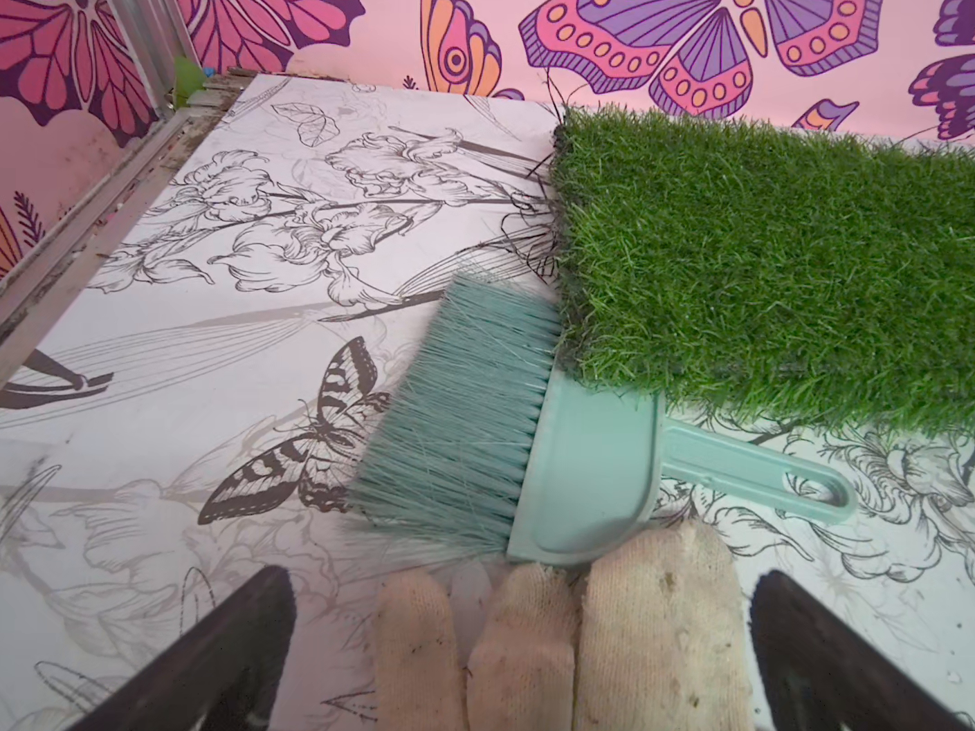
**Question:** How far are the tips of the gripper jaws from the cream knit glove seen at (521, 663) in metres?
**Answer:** 0.054 m

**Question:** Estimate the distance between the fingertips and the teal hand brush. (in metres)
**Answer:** 0.090 m

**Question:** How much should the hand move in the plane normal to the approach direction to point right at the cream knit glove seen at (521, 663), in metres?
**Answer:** left by 0.001 m / down by 0.051 m

